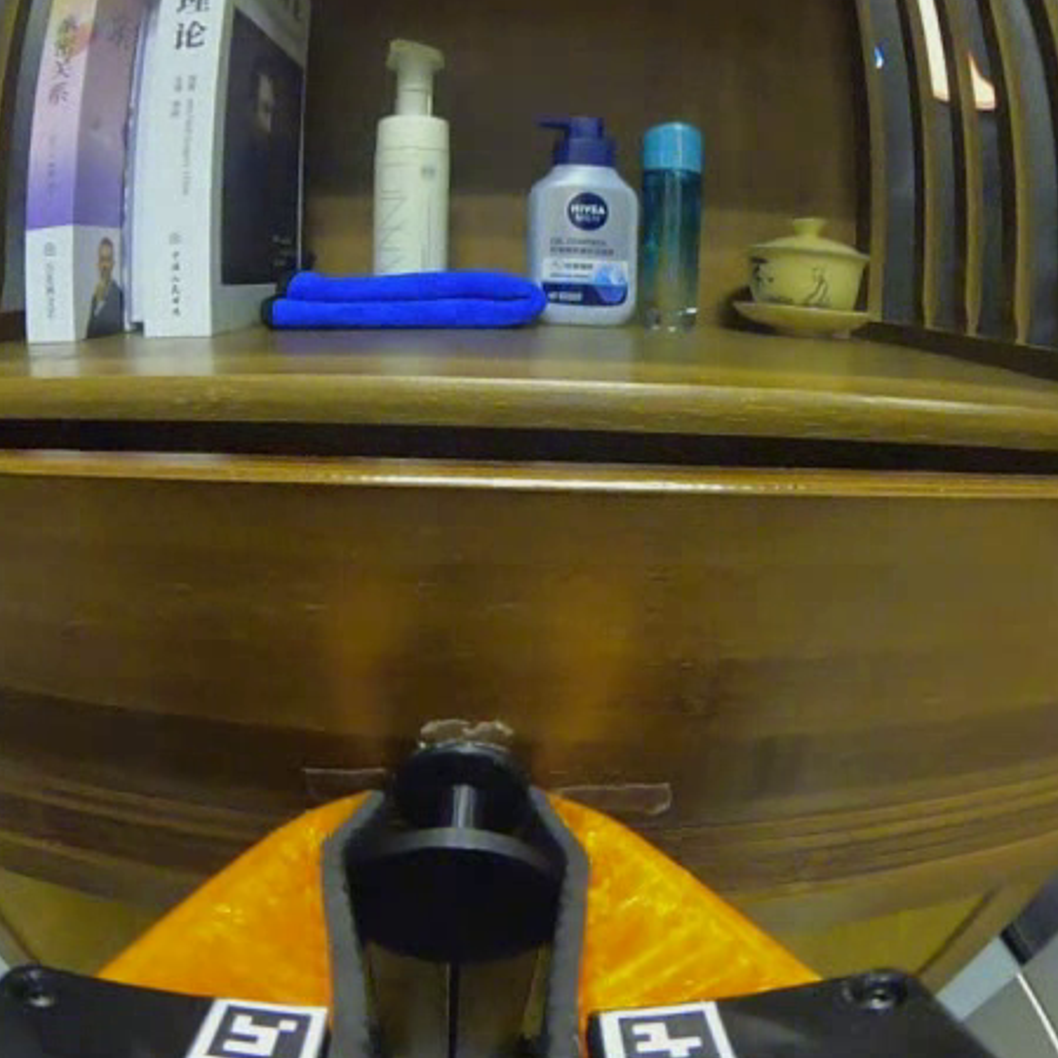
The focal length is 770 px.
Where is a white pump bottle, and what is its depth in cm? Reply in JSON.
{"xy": [410, 165], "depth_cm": 40.0}
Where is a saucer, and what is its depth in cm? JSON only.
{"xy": [805, 320], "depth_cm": 41.8}
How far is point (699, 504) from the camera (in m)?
0.123
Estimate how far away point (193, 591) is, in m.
0.134
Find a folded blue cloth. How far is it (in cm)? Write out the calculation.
Pixel: (405, 311)
Opposite edges: (273, 302), (544, 298)
Size in the image = sqrt((544 - 273)^2 + (302 - 298)^2) = 271 px
True size: about 13.5 cm
Distance = focal length * true size / size in the image = 770 * 13.5 / 271 = 38.4 cm
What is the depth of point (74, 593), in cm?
13.6
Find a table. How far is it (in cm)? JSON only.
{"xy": [459, 389], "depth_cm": 18.7}
